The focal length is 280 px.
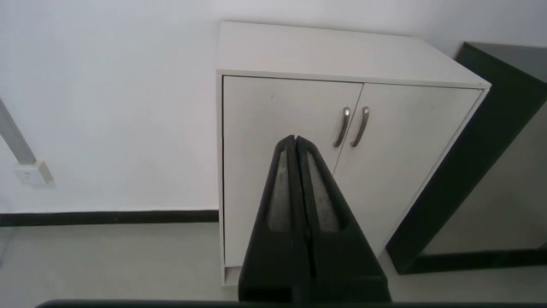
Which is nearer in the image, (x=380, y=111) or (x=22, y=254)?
(x=380, y=111)

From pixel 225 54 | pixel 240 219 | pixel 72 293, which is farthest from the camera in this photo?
pixel 72 293

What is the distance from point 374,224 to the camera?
2.732 ft

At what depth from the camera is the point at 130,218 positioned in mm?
1087

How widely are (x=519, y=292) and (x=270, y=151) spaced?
49.74 inches

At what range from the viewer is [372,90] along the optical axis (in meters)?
0.521

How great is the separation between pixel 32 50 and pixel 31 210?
641mm

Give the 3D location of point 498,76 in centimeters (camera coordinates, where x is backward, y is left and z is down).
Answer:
(-69.4, -56.6, -20.1)

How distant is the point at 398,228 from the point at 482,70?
24.24 inches

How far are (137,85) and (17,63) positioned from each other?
0.278m

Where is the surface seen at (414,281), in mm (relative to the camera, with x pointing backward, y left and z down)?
(-1098, -559, 493)

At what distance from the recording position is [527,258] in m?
1.199

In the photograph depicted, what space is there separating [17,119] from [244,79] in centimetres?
74.9

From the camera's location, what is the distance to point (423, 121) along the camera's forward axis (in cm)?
59.0

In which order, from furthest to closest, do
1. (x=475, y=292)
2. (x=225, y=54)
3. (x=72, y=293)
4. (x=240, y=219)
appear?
(x=475, y=292) > (x=72, y=293) > (x=240, y=219) > (x=225, y=54)

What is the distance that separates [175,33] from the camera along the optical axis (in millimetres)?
695

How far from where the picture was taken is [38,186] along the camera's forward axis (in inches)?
37.13

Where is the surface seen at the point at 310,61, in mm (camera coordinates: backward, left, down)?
(-527, -72, -181)

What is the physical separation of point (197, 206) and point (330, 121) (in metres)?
0.741

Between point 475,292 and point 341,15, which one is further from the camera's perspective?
point 475,292

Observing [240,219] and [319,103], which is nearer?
[319,103]

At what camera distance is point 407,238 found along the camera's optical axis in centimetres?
103.8

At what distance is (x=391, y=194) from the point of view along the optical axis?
74.3cm
